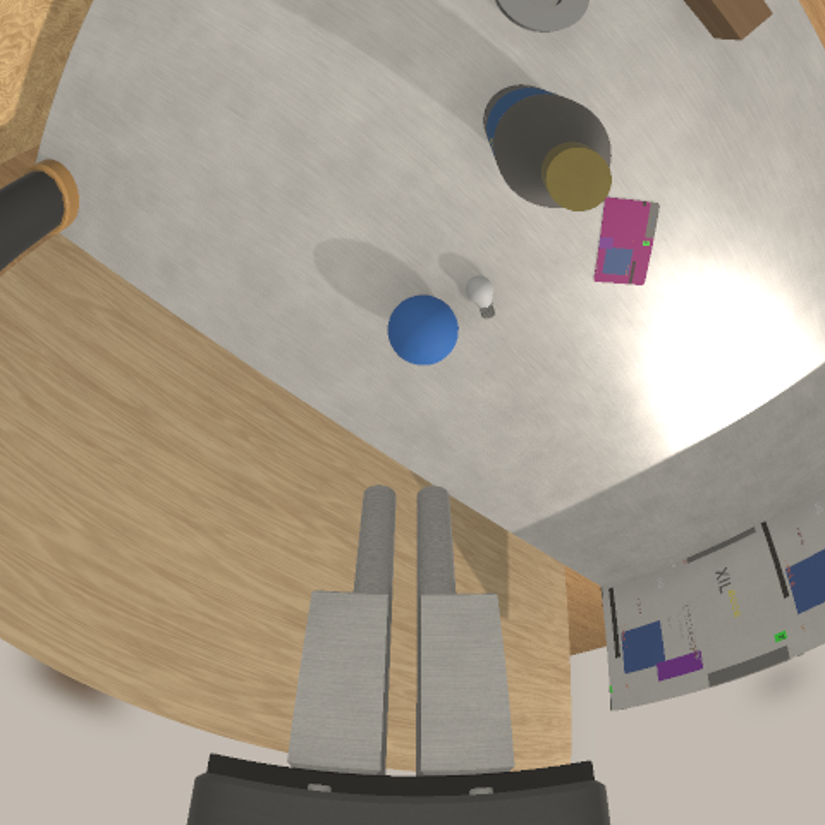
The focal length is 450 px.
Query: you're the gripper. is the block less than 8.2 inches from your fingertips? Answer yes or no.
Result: no
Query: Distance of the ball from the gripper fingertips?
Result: 9.7 inches
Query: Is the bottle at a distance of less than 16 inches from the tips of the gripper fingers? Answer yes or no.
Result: yes
